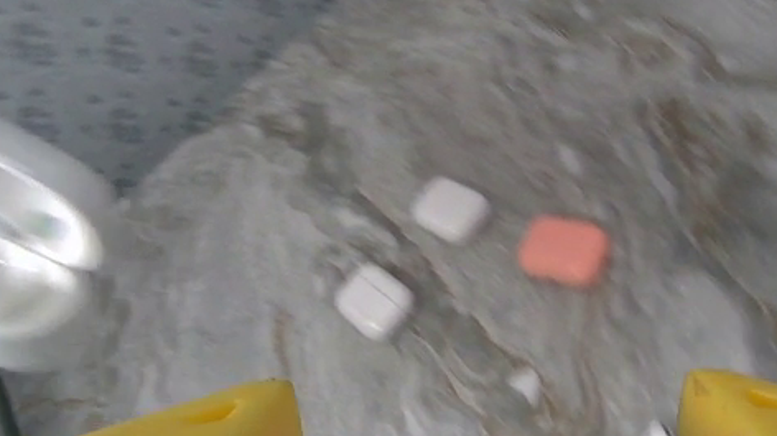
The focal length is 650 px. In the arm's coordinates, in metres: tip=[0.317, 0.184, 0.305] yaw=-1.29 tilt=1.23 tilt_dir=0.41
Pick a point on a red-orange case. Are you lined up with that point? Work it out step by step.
Red-orange case: at (562, 252)
Going straight down, the gripper lands: below the image
Offset right in the image: about -0.040 m
Offset up in the image: about 0.215 m
Image right, in the arm's axes = (cos(yaw), sin(yaw)) = (cos(-1.29), sin(-1.29)) = (0.277, -0.961)
Image up, in the arm's axes = (-sin(yaw), cos(yaw)) = (0.961, 0.277)
Move = offset right * image right + offset up * image up = -0.040 * (0.277, -0.961) + 0.215 * (0.961, 0.277) = (0.196, 0.098) m
Target = tip + move = (0.317, 0.184) + (0.196, 0.098) = (0.513, 0.282) m
Length of the move = sqrt(0.196^2 + 0.098^2) = 0.219 m
Lined up (within 0.02 m)? 0.219 >= 0.02, so no
